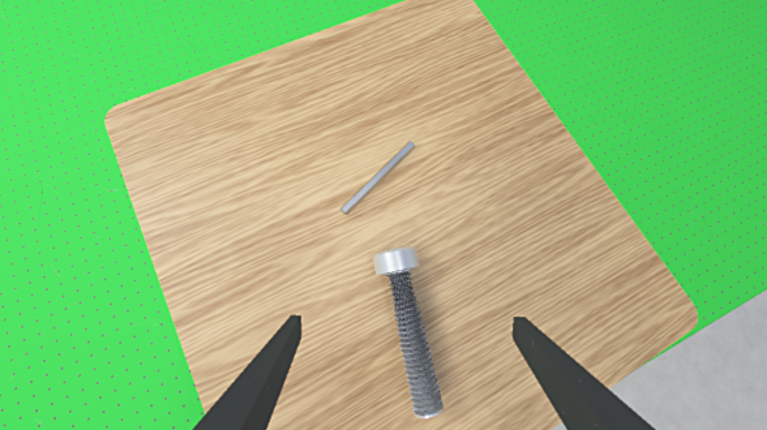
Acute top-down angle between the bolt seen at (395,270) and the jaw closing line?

78 deg

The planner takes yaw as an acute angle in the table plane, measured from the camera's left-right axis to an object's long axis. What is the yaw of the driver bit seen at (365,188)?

47 deg

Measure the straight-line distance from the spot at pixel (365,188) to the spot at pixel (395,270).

71 millimetres

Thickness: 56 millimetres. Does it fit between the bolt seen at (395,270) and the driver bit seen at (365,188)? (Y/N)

N

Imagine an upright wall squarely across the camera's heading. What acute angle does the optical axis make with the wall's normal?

76 deg

